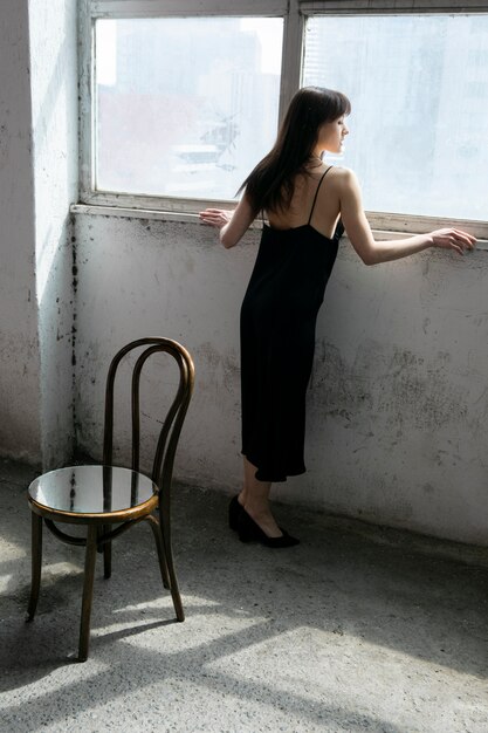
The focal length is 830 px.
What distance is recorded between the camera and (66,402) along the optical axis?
379 cm

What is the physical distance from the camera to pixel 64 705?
224 centimetres

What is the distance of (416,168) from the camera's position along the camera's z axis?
2977 mm

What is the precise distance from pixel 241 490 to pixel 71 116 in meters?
1.75

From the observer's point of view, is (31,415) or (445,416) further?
(31,415)

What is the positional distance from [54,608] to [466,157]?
207 centimetres

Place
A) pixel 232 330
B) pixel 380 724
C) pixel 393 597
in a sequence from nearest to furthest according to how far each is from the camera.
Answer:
pixel 380 724 → pixel 393 597 → pixel 232 330

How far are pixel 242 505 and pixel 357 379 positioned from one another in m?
0.66

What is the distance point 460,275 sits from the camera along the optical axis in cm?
296

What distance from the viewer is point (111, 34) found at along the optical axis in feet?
11.3

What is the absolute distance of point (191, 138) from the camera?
3.35m

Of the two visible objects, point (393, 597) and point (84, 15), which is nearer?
point (393, 597)

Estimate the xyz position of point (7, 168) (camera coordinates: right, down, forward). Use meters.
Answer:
(-0.98, -0.82, 3.43)

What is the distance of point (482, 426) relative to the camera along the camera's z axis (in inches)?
120

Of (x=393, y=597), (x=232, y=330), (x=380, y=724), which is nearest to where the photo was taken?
(x=380, y=724)

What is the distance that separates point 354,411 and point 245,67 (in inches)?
54.9

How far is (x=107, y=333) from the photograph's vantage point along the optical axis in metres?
3.68

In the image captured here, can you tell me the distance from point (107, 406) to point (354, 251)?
110 centimetres

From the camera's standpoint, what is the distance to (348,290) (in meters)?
3.15

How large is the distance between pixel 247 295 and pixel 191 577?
1.03 m

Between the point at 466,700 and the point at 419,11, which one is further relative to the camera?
the point at 419,11

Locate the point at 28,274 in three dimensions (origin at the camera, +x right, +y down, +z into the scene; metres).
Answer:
(-0.91, -0.39, 3.51)

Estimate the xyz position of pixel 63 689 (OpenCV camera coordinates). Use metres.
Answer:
(-0.50, 0.89, 2.30)
